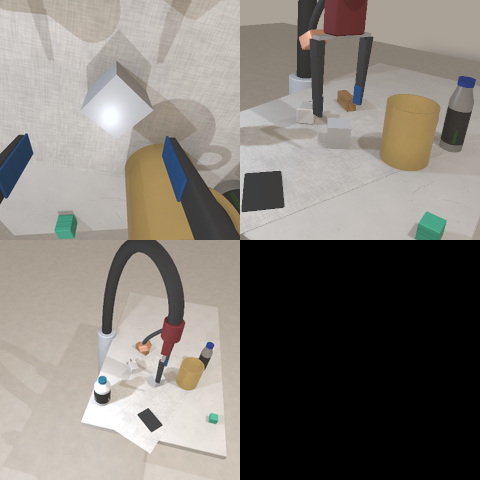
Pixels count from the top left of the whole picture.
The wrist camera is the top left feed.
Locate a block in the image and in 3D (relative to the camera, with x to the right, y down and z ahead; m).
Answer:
[66, 226], at (-0.088, 0.174, 0.278)

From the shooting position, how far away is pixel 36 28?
0.146m

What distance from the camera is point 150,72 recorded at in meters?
0.169

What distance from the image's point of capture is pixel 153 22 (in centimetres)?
14.7

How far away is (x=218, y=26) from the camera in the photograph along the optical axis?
15.0cm

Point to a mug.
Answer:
(160, 201)

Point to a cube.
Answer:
(116, 101)

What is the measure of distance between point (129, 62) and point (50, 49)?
0.239ft

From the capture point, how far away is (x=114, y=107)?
140 mm

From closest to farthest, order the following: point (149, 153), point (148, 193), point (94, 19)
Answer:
point (94, 19), point (148, 193), point (149, 153)

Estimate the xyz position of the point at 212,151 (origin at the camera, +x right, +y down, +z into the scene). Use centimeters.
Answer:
(11.4, 3.9, 22.3)

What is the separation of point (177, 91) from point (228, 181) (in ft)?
0.534

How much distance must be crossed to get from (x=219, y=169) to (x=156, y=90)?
148 mm

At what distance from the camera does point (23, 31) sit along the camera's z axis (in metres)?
0.147

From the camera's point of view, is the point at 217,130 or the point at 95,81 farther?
the point at 217,130

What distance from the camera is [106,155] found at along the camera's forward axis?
0.736 ft

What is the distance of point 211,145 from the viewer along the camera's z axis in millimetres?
218

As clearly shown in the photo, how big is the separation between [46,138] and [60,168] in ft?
0.173

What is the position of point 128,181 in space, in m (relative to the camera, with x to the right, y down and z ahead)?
(0.009, 0.071, 0.202)

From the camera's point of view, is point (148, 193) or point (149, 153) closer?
point (148, 193)
